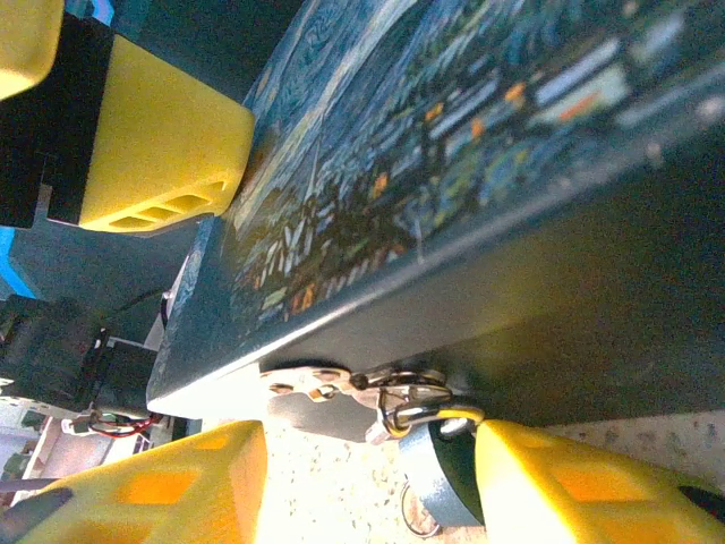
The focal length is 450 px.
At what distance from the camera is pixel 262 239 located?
0.089 metres

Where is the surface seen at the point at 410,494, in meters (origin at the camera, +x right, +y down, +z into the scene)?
(0.014, 0.065, 0.132)

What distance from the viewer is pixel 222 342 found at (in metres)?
0.089

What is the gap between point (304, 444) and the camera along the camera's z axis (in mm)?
193

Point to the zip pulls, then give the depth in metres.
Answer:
(424,415), 0.084 metres

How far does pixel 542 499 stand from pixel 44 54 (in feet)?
0.304

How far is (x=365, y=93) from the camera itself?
7.3 cm

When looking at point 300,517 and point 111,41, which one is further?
point 300,517

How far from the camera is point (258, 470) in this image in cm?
8.9

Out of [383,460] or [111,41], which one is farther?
[383,460]

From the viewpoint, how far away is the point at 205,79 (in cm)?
57.4

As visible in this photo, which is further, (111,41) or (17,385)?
(17,385)

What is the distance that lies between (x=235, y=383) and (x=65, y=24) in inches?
4.76

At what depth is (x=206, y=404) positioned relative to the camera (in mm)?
110

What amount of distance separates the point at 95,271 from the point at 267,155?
679 mm

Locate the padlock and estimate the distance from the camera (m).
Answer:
(436, 470), 0.102 m

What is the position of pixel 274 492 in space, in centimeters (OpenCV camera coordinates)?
(-4.1, 9.8, 20.0)

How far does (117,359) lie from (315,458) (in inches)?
11.02

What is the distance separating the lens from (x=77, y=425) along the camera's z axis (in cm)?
38.0
